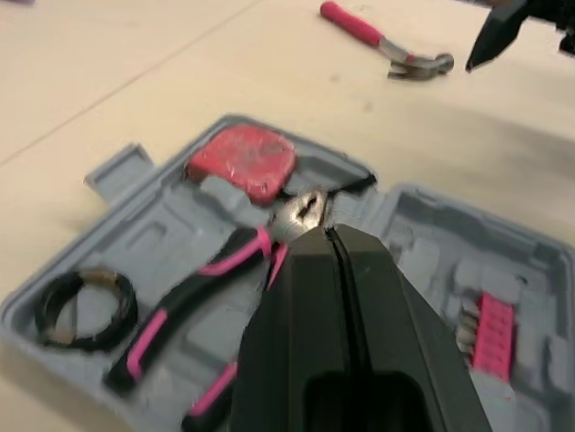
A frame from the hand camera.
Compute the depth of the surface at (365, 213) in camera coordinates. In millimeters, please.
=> 260 millimeters.
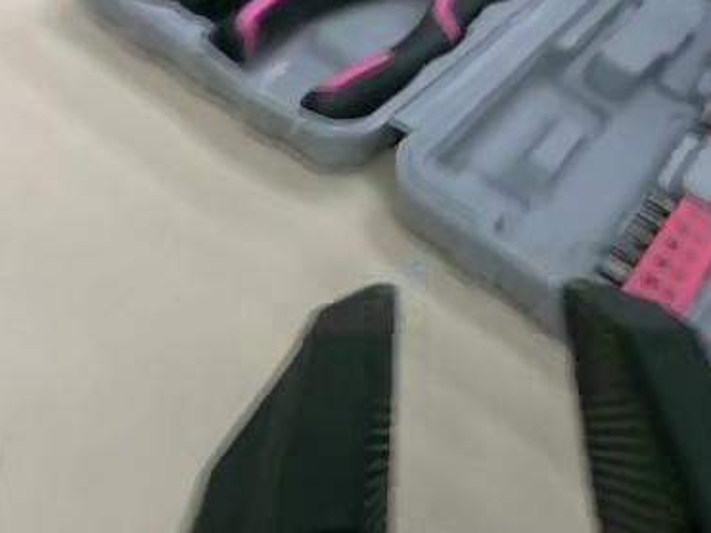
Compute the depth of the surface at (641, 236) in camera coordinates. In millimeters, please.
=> 202 millimeters.
